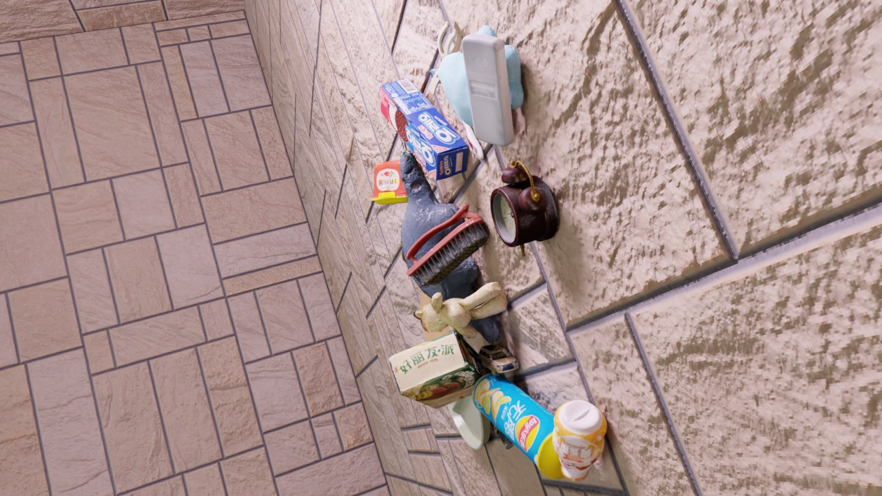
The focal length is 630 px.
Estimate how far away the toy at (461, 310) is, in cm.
98.5
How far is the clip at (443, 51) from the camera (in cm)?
87.9
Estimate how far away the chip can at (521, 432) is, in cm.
92.1
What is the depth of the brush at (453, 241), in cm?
98.9
